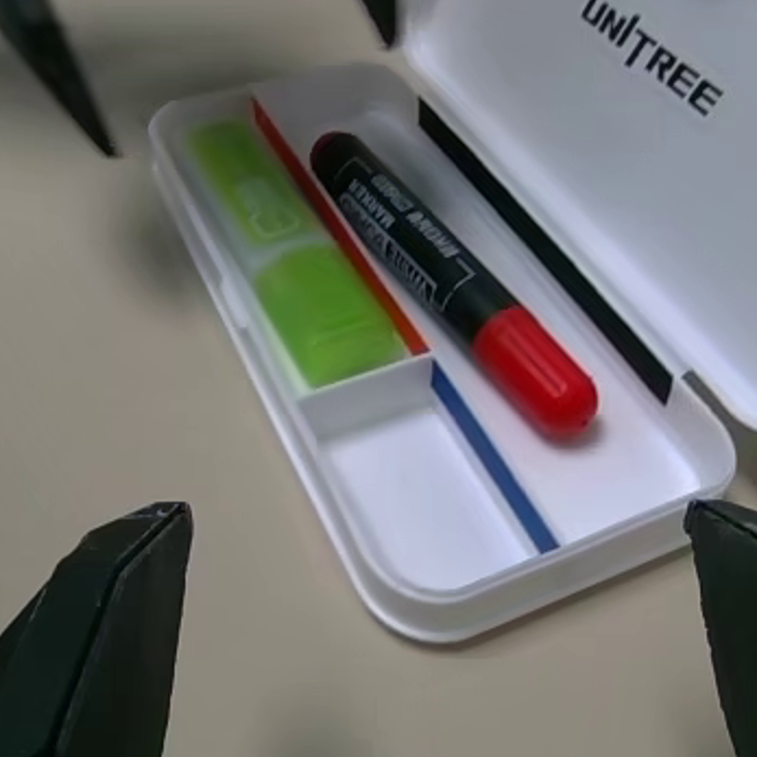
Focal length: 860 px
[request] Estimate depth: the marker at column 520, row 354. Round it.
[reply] about 8 inches
